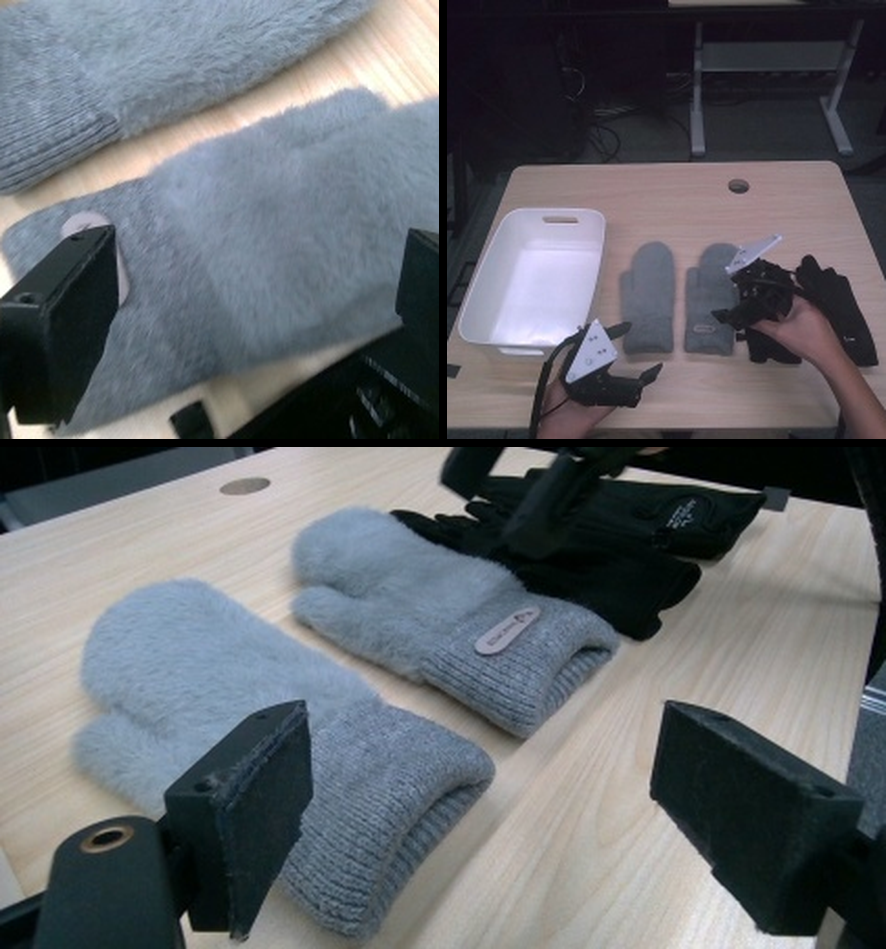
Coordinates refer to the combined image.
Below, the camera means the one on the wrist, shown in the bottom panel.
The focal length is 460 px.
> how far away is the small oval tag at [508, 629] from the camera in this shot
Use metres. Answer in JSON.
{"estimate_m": 0.205}
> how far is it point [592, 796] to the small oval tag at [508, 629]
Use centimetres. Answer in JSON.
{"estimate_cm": 8.0}
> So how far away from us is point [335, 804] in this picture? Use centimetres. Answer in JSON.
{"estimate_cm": 14.9}
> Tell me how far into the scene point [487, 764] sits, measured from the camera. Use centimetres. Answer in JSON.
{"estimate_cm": 17.0}
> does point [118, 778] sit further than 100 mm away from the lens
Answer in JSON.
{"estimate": true}
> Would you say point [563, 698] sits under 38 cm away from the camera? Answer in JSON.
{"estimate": true}
